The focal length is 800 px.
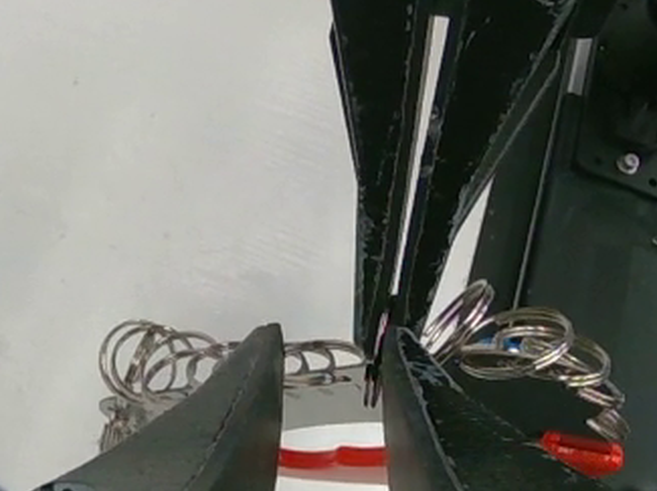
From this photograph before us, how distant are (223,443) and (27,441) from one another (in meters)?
0.336

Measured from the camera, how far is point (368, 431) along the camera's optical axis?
0.425m

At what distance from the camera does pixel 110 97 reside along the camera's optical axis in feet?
1.544

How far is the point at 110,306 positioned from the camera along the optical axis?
424 mm

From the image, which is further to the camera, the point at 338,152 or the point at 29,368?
the point at 338,152

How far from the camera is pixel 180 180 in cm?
46.0

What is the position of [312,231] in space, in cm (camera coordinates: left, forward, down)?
(0.9, 46.6, -0.8)

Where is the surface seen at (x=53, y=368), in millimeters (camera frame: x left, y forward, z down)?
(140, 405, 63)

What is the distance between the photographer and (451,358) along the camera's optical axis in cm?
17.0

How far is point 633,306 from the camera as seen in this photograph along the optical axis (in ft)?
1.600

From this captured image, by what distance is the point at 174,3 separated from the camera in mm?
506

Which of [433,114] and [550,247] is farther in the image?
[550,247]

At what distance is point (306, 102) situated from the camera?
0.499 m

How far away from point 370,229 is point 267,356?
0.032 meters

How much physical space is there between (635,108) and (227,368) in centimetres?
48.6

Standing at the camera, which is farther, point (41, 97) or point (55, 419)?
point (41, 97)

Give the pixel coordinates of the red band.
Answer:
(330, 455)

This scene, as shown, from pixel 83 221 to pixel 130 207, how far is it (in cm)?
2.6
